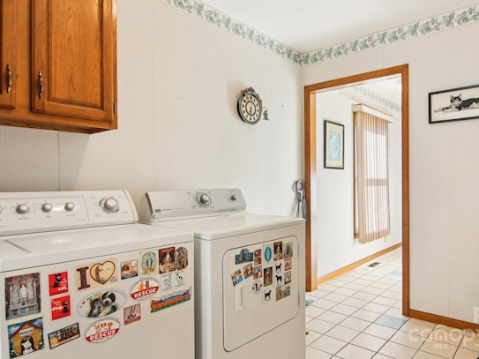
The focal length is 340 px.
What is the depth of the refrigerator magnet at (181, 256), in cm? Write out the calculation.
Endpoints: (181, 246), (182, 269)
Physical span: about 9.4 cm
Span in the image = sqrt((182 - 181)^2 + (269 - 246)^2) = 23 px
Depth = focal length * physical span / span in the image = 340 * 9.4 / 23 = 139.0 cm
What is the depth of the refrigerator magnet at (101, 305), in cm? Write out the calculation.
Endpoints: (77, 311), (126, 296)
Physical span: about 16.9 cm
Span in the image = sqrt((126 - 77)^2 + (311 - 296)^2) = 51 px
Depth = focal length * physical span / span in the image = 340 * 16.9 / 51 = 112.7 cm
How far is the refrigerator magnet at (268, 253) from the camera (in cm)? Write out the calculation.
Endpoints: (267, 245), (268, 262)
Physical span: about 8.7 cm
Span in the image = sqrt((268 - 267)^2 + (262 - 245)^2) = 17 px
Depth = focal length * physical span / span in the image = 340 * 8.7 / 17 = 174.0 cm
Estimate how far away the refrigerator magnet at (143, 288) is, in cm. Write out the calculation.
Endpoints: (129, 293), (159, 283)
Physical span: about 11.5 cm
Span in the image = sqrt((159 - 129)^2 + (293 - 283)^2) = 32 px
Depth = focal length * physical span / span in the image = 340 * 11.5 / 32 = 122.2 cm
